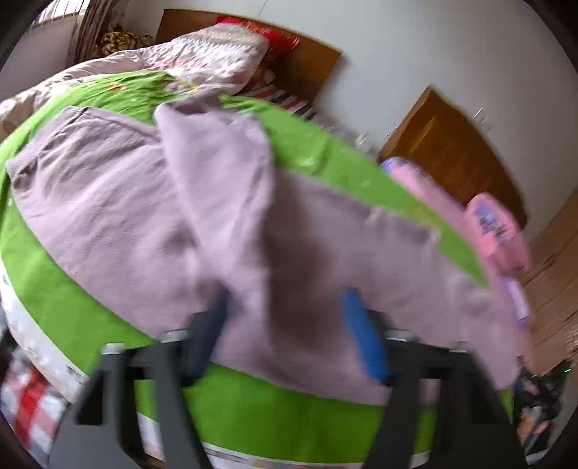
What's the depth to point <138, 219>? 156mm.
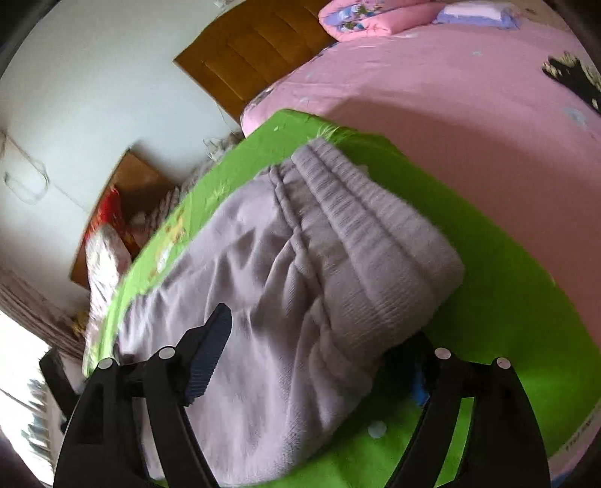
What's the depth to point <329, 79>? 654mm.
